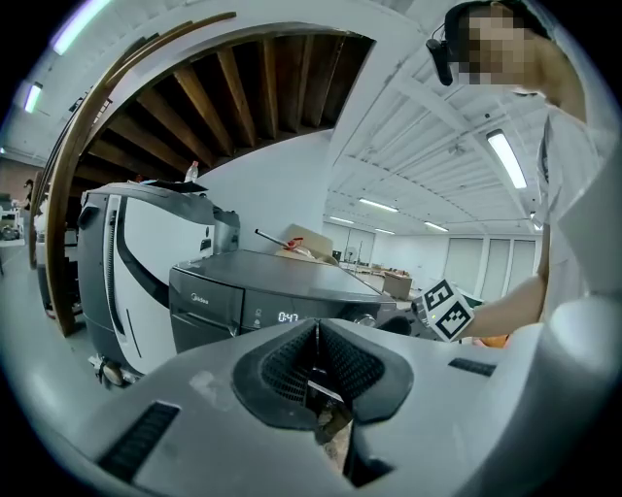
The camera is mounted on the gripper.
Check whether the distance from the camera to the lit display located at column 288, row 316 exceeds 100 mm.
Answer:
yes
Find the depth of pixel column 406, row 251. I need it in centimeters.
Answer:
approx. 522.6 cm
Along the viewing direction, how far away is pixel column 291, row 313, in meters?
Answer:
approx. 0.289 m
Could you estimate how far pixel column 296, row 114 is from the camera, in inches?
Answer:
approx. 46.1 in
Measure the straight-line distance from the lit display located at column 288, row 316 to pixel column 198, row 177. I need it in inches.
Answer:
approx. 75.6 in
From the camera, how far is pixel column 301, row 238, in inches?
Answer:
approx. 47.4 in
